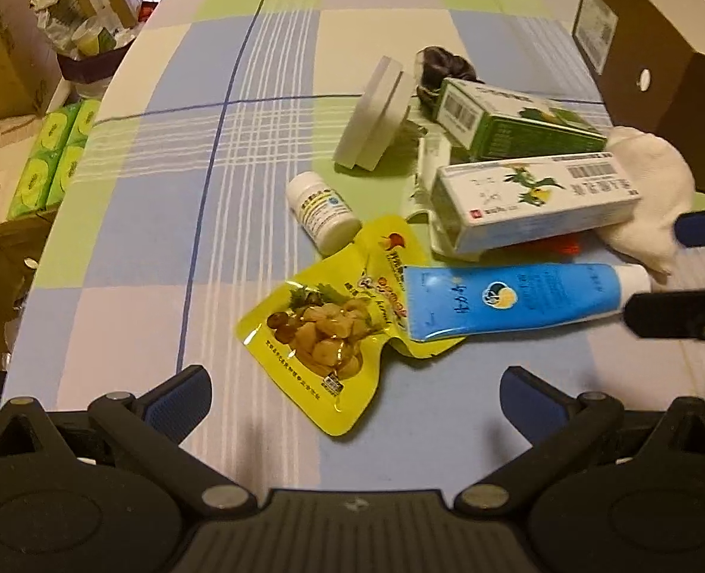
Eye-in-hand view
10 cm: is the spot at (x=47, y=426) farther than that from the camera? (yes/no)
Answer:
no
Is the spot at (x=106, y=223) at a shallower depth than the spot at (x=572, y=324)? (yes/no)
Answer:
no
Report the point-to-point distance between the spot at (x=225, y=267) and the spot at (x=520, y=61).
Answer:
approx 33.9 cm
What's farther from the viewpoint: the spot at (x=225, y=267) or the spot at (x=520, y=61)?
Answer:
The spot at (x=520, y=61).
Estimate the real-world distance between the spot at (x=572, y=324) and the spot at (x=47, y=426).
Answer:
Best guess: 24.4 cm.
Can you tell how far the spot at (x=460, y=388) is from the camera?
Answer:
Roughly 21.3 cm.
